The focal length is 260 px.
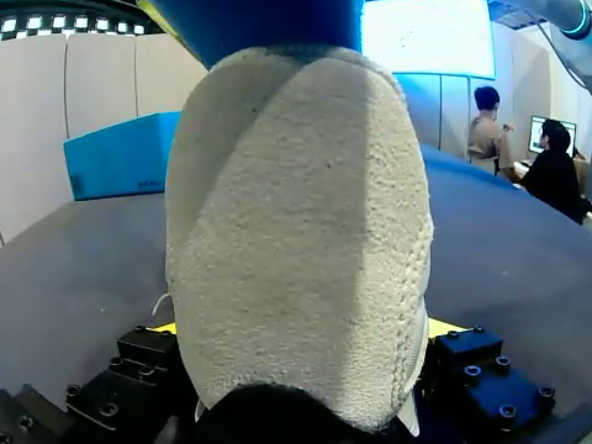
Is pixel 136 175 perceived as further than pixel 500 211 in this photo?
Yes

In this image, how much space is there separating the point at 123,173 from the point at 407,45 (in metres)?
1.996

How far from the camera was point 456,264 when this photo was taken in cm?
18.1

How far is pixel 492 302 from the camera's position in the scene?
13.4 cm

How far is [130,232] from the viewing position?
0.900ft

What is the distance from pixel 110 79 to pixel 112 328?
8.672 feet

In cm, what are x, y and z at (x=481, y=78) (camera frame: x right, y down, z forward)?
(126.3, -99.2, 125.2)

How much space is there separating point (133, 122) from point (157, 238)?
10.14 inches

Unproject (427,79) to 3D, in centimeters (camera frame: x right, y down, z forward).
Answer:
(106.9, -117.8, 172.1)

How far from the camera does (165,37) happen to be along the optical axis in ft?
6.299

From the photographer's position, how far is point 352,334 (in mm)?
47

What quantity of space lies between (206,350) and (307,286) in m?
0.029

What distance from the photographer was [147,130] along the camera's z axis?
0.376m

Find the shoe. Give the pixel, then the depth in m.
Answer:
(302,236), 0.047 m

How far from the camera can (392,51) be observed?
1585mm

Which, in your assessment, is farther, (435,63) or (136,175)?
(435,63)

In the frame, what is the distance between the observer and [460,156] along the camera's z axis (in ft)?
5.862

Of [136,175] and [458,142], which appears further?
[458,142]
